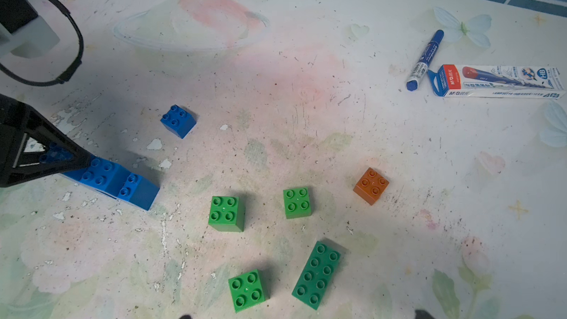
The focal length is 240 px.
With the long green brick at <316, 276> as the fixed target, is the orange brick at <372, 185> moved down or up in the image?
down
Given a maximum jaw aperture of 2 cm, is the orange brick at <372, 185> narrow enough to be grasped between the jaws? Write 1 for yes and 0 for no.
0
